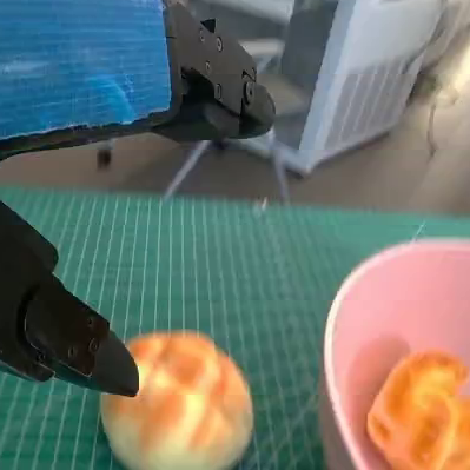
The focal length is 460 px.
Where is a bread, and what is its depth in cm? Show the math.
Location: (189, 417)
Opposite edges: (101, 401), (251, 401)
Span in the image = 251 − 101 = 150 px
Actual span ≈ 7.5 cm
Distance from the camera = focal length × actual span / span in the image = 460 × 7.5 / 150 = 23.0 cm
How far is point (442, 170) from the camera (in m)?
1.618
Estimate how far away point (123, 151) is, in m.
1.619
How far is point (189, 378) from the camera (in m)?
0.225
